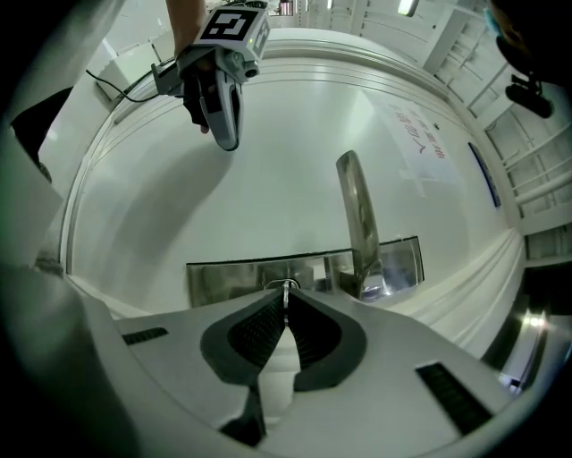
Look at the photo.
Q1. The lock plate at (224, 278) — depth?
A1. 151 mm

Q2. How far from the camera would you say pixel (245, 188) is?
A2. 186 mm

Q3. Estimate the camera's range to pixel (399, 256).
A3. 153 mm

